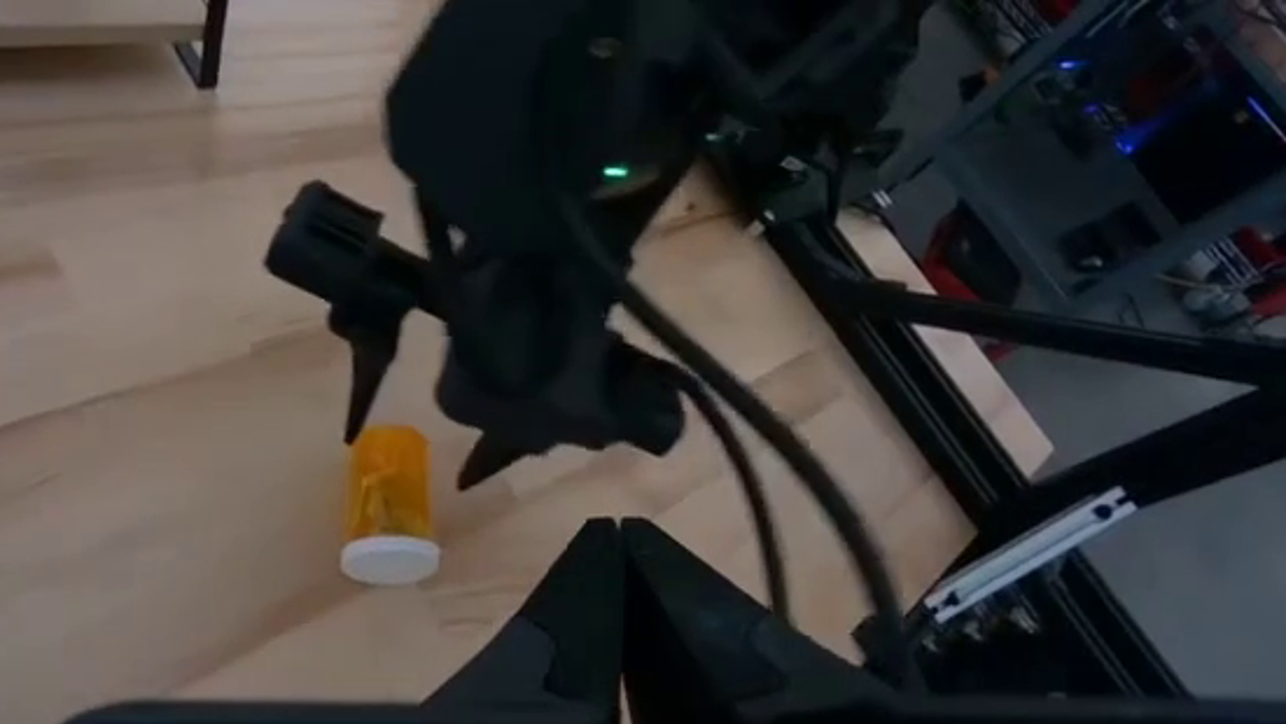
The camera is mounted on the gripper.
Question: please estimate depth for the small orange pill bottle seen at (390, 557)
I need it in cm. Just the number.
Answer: 34.4

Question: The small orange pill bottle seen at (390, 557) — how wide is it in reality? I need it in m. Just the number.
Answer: 0.038

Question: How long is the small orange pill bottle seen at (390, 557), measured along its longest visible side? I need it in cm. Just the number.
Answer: 7.7

